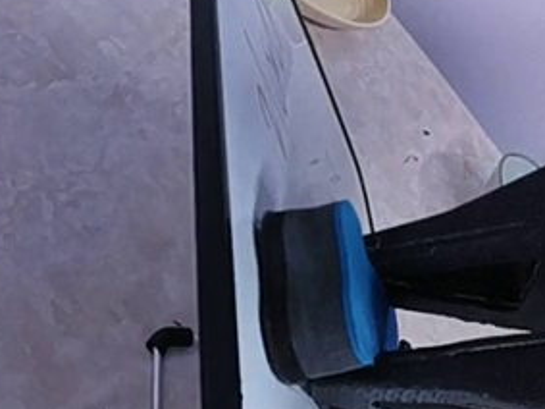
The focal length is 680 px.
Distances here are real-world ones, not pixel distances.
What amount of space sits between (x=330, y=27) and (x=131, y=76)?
26.0 cm

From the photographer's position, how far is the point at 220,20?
155 millimetres

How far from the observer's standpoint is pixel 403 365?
0.458 ft

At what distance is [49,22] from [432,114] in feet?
1.304

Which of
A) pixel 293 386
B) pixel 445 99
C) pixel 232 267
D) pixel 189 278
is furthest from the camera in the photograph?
pixel 445 99

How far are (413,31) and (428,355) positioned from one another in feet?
2.428

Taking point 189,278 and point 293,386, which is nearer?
point 293,386

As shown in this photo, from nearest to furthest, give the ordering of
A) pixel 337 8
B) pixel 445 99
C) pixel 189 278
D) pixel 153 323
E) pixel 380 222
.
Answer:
pixel 153 323
pixel 189 278
pixel 380 222
pixel 337 8
pixel 445 99

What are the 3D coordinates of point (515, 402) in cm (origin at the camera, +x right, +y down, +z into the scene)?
(4.9, 3.9, 12.7)

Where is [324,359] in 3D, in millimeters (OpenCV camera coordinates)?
(10, 30, 131)

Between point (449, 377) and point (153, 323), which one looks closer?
point (449, 377)

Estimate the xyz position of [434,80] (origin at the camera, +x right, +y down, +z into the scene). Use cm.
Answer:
(17.7, -13.4, 71.9)

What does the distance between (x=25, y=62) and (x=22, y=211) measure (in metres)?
0.108

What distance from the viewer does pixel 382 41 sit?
0.693 m

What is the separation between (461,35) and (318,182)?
0.637m

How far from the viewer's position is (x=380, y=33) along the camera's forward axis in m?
0.699

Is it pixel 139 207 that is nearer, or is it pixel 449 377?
pixel 449 377

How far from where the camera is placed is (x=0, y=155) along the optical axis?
1.171ft

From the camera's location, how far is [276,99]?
186mm

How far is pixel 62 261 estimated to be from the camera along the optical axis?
0.348 meters

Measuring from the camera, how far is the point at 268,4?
20.7 centimetres

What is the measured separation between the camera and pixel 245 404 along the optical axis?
106 mm

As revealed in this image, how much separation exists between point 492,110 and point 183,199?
507 millimetres
